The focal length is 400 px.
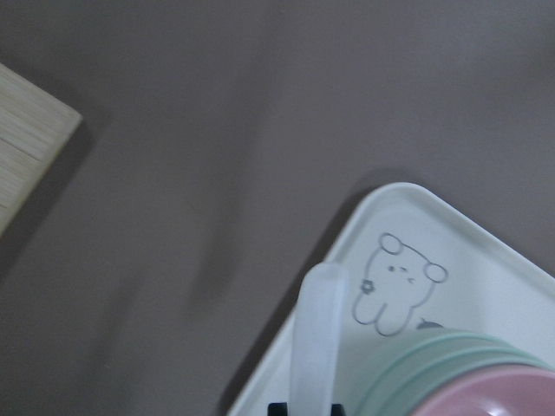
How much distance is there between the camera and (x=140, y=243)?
0.246m

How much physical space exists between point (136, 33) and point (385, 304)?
23.5 centimetres

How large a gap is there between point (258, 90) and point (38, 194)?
0.146 m

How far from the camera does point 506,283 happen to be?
293 mm

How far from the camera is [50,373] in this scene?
0.239 m

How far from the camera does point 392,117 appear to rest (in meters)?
0.274

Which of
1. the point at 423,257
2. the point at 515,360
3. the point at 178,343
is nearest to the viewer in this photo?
the point at 515,360

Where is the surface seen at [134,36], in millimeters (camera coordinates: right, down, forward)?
(-86, -104, 241)

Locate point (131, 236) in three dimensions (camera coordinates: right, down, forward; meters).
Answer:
(-0.089, 0.016, 0.245)

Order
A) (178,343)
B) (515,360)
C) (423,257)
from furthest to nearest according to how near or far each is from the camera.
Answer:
(423,257)
(178,343)
(515,360)

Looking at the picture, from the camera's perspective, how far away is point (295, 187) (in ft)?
0.862

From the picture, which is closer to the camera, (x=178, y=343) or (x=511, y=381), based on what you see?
(x=511, y=381)

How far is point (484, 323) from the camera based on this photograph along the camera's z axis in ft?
0.955

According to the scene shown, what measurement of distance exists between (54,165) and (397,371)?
22.7 centimetres

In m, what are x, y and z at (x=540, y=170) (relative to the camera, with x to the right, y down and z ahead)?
(0.194, -0.030, 0.298)

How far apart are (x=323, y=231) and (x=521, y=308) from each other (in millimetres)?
163

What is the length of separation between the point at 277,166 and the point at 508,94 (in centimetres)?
17.8

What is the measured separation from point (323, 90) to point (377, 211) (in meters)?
0.088

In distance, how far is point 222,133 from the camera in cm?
25.3

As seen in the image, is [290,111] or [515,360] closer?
[515,360]

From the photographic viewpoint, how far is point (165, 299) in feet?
0.819

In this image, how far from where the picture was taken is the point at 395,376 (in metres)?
0.217
